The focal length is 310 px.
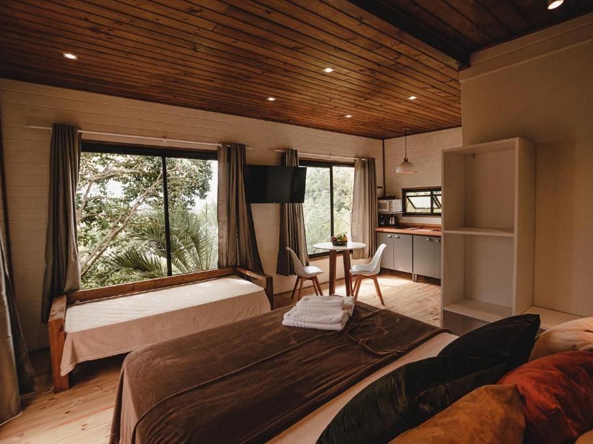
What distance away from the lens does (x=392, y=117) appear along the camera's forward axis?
468 cm

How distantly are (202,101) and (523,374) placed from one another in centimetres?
389

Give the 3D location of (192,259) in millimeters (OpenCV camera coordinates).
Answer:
(-1426, 506, 4226)

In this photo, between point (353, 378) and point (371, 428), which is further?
point (353, 378)

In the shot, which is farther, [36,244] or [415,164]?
[415,164]

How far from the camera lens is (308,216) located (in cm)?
555

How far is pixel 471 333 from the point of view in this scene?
1.37 meters

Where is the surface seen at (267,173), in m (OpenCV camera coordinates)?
(-0.42, -0.72, 4.56)

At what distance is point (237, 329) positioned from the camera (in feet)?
6.62

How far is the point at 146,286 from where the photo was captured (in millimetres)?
3686

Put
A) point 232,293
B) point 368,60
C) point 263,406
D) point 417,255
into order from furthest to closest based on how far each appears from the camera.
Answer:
point 417,255
point 232,293
point 368,60
point 263,406

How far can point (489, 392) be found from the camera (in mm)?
903

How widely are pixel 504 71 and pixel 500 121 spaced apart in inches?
13.8

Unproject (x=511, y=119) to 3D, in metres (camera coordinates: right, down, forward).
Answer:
(1.53, -0.73, 2.23)

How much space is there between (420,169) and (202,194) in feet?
13.2

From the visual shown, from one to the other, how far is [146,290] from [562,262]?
392 centimetres

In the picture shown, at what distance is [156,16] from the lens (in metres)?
2.01

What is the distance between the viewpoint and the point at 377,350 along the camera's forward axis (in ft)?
5.70

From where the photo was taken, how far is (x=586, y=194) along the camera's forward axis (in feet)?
6.43

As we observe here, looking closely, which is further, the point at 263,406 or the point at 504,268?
the point at 504,268

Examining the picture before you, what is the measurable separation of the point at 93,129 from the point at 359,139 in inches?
172

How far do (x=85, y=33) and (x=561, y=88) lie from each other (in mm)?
3233

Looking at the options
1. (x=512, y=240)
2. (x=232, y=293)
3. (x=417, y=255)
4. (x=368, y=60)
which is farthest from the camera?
(x=417, y=255)
